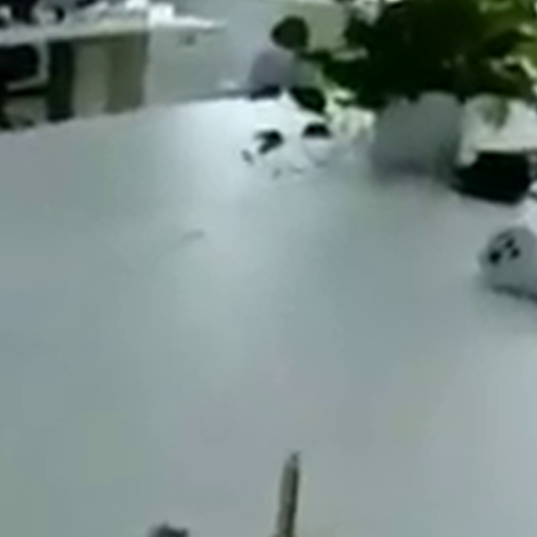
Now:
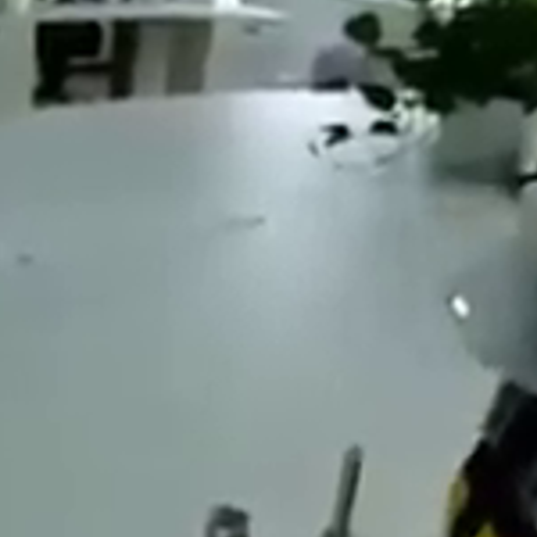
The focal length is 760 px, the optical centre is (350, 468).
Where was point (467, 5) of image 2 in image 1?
[394, 1]
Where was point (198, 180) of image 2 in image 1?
[136, 199]
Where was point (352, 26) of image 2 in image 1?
[279, 32]
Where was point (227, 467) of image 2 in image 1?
[175, 484]
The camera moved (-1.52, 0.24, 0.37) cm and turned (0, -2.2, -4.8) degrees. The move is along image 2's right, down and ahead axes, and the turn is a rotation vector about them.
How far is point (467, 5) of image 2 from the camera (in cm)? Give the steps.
Same point in image 1: (394, 1)
Lens distortion: too large to triangulate
Depth ≈ 92.5 cm
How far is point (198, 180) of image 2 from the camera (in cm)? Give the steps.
Same point in image 1: (136, 199)
Lens distortion: too large to triangulate
Depth ≈ 85.4 cm
